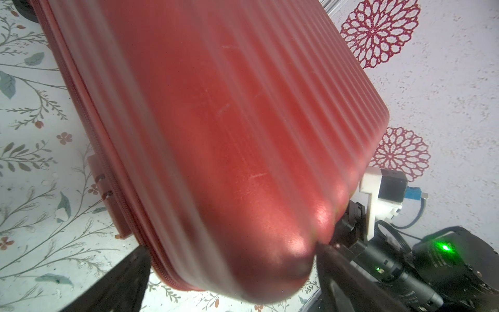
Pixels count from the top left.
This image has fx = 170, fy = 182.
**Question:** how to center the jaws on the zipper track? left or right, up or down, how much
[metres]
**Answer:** left by 0.091, up by 0.069

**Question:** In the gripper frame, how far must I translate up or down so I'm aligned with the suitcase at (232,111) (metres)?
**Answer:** up by 0.067

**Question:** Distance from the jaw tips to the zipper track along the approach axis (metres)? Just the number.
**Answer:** 0.039

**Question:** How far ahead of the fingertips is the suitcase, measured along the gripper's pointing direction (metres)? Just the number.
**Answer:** 0.024

